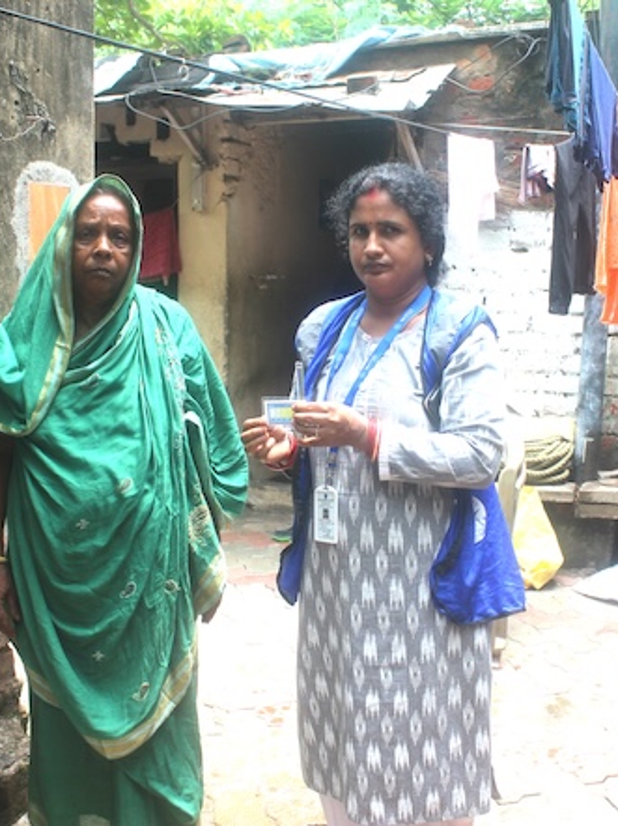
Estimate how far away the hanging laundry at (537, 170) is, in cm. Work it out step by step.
Opposite edges: (530, 143), (527, 204)
Real size ≈ 37.4 cm
Size in pixels = √((530 − 527)² + (204 − 143)²) = 61 px
Focal length ≈ 940 px
Depth = focal length × real size / size in pixels = 940 × 37.4 / 61 = 576.3 cm
